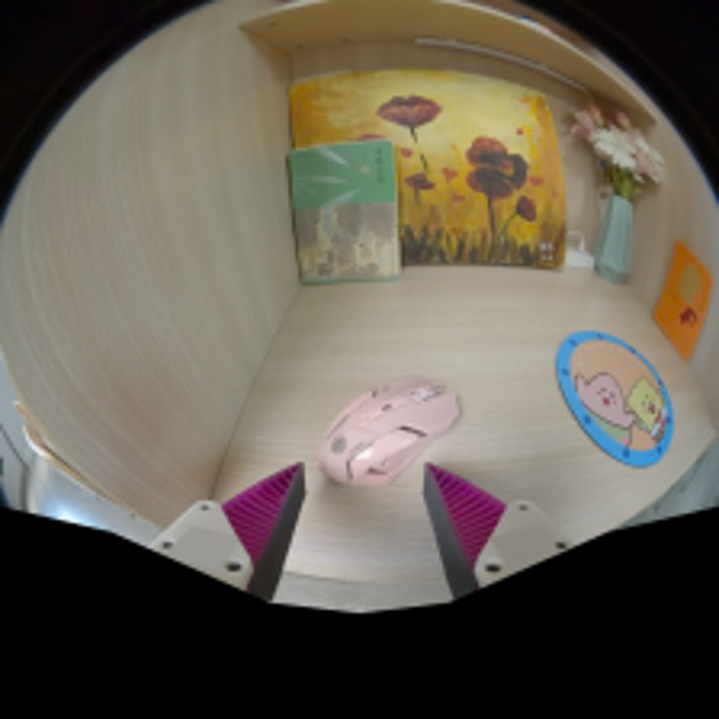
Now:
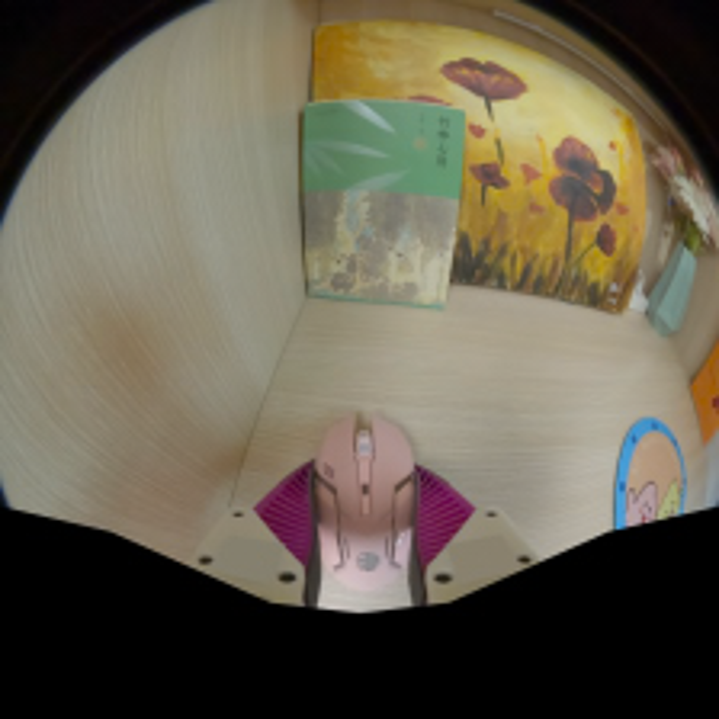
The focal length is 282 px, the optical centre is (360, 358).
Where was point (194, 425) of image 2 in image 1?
[233, 323]
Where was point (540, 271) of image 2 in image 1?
[473, 243]
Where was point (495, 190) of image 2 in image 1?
[425, 192]
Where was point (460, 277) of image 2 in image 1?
[410, 258]
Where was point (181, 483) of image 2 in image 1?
[221, 353]
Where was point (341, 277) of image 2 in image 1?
[324, 266]
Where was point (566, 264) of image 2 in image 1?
[494, 235]
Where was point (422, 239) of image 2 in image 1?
[374, 232]
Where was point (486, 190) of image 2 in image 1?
[418, 193]
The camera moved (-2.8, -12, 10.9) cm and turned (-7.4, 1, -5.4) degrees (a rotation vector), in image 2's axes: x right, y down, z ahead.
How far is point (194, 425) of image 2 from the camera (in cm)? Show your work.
Match in image 1: (233, 323)
Lens distortion: too large to triangulate
Depth ≈ 14.3 cm
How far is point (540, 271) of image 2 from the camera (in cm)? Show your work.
Match in image 1: (473, 243)
Lens distortion: too large to triangulate
Depth ≈ 30.0 cm
